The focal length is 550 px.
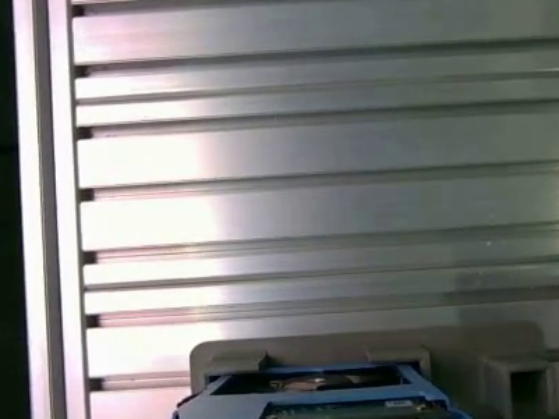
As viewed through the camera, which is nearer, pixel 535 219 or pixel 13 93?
pixel 535 219

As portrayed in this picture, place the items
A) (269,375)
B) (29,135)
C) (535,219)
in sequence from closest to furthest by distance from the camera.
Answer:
(269,375), (535,219), (29,135)

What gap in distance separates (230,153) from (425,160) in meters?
0.123

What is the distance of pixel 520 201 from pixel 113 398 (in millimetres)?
284

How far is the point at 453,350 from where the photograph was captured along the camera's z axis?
1.065ft

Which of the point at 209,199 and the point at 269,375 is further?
the point at 209,199

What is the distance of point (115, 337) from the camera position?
0.349m

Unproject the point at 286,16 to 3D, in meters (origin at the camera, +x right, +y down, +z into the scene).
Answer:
(0.005, -0.123, 0.364)

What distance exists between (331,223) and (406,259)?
5.2 cm

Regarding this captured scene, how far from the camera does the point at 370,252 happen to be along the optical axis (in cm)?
34.2

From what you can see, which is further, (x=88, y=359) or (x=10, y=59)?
(x=10, y=59)

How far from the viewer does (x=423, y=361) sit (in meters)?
0.289

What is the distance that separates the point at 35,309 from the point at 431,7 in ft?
1.032

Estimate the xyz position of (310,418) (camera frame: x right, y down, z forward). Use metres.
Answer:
(0.011, 0.074, 0.190)

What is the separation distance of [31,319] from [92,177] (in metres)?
0.096

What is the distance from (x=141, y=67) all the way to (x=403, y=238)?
0.653 ft

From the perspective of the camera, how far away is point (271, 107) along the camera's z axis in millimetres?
358

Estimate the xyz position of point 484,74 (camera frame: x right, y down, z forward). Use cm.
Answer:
(13.1, -8.6, 35.0)

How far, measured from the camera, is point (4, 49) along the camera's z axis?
1.266 metres

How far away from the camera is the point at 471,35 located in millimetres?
353

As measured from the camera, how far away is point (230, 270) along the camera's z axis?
34.8 cm

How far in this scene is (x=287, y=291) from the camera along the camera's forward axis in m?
0.343

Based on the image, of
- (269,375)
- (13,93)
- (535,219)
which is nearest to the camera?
(269,375)
